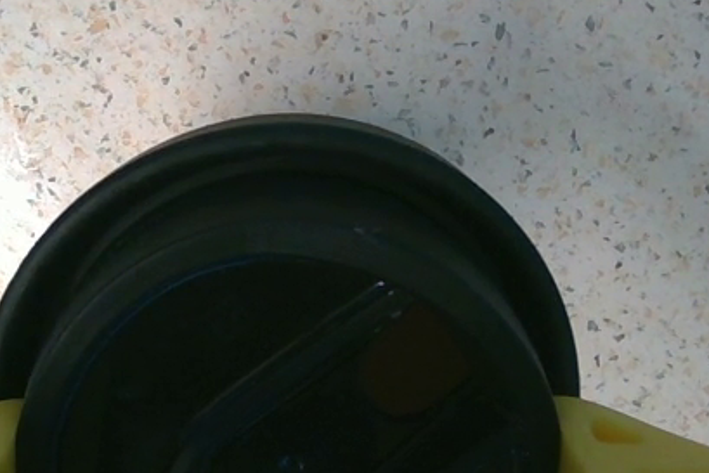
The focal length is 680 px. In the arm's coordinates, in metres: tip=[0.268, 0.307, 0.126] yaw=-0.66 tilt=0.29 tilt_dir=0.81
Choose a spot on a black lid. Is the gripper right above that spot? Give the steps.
Black lid: pixel (278, 217)
Spot straight below the gripper: (290, 440)
Offset right in the picture ≈ -0.002 m
Offset up in the picture ≈ 0.033 m
Picture right, in the arm's axes = (cos(yaw), sin(yaw)) = (cos(-0.66), sin(-0.66)) = (0.790, -0.613)
Picture up, in the arm's axes = (-sin(yaw), cos(yaw)) = (0.613, 0.790)
Move = offset right × picture right + offset up × picture up = -0.002 × (0.790, -0.613) + 0.033 × (0.613, 0.790) = (0.019, 0.027) m
Target = tip + move = (0.268, 0.307) + (0.019, 0.027) = (0.287, 0.334) m
Distance to move = √(0.019² + 0.027²) = 0.033 m
Lined up (within 0.02 m)? 0.033 ≥ 0.02, so no
